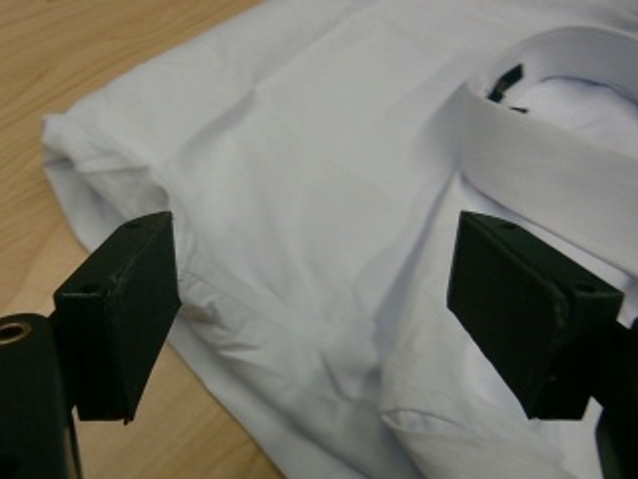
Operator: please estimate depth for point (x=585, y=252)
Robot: Depth: 22.2 cm.
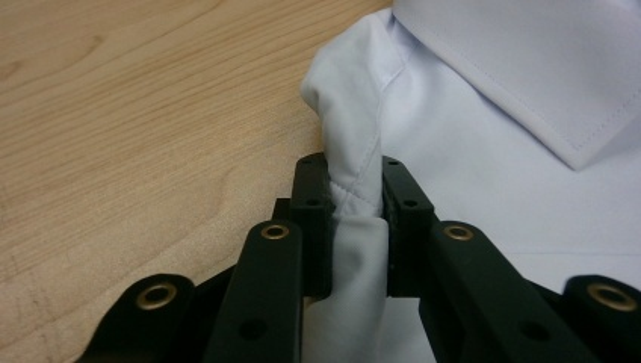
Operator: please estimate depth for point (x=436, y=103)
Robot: Depth: 11.4 cm.
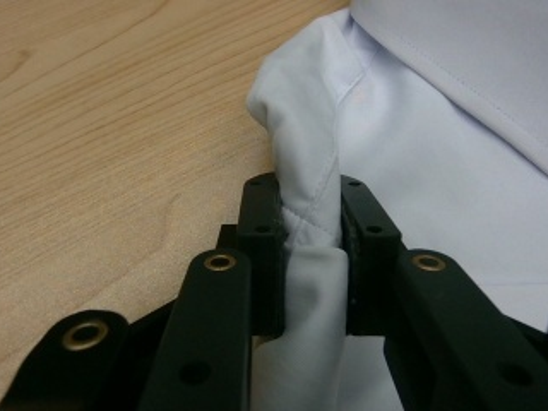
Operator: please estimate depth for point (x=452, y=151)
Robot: Depth: 10.6 cm.
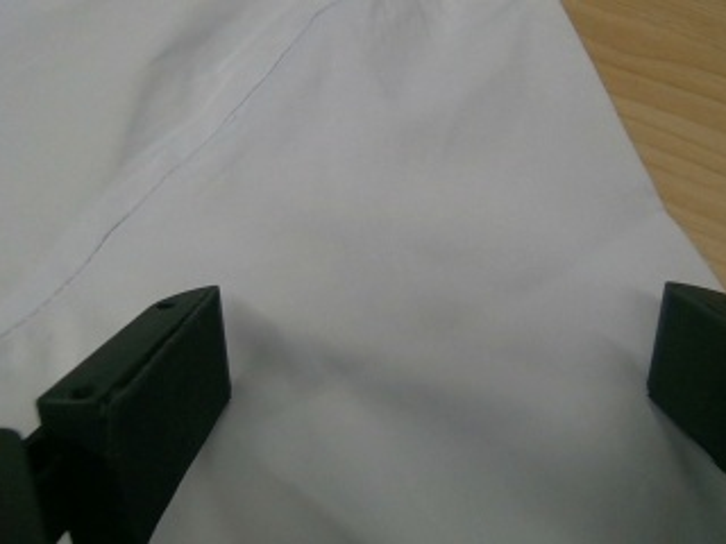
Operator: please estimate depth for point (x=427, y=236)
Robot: Depth: 11.5 cm.
